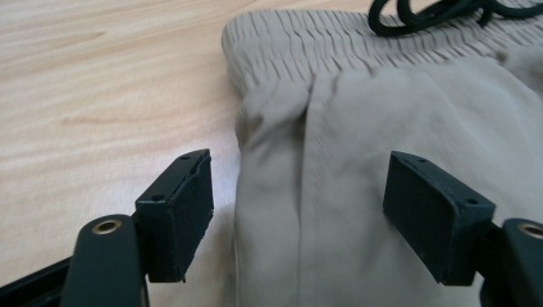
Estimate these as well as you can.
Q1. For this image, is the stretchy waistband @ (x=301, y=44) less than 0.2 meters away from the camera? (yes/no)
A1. yes

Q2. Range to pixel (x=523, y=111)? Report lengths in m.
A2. It's about 0.136 meters away.

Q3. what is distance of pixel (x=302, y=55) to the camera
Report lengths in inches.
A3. I'd estimate 6.0 inches.

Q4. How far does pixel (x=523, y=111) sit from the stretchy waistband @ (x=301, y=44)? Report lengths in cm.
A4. Approximately 11.6 centimeters.

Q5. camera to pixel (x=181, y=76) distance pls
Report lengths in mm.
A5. Maybe 151 millimeters.

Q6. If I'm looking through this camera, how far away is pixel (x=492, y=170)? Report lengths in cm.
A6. Estimated at 11.2 centimeters.

